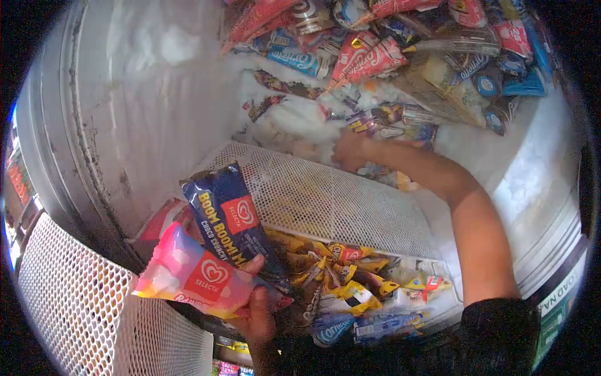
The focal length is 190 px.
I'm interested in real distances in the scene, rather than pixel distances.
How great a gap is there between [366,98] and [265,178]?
31.3 centimetres

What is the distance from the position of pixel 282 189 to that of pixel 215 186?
172mm

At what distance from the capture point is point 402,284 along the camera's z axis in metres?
0.235

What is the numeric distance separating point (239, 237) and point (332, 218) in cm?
17.2

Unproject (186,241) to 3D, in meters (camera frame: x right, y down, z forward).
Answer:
(-0.068, 0.030, 0.097)

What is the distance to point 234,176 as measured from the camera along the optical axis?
0.175 m

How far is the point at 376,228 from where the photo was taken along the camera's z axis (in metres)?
0.313

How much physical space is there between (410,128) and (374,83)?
0.550ft

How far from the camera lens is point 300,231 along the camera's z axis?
0.878 ft

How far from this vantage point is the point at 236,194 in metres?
0.173

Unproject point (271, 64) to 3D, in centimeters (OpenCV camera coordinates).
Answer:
(-5.5, -24.5, 31.4)

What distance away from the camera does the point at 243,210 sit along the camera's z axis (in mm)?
175

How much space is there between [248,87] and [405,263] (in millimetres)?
529

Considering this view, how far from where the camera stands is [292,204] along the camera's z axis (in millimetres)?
309

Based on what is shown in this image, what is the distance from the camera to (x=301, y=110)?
1.624 ft

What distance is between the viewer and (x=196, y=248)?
101mm

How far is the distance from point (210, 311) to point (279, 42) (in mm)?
372

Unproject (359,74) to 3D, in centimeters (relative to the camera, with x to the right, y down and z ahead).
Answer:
(10.4, -20.2, 28.0)
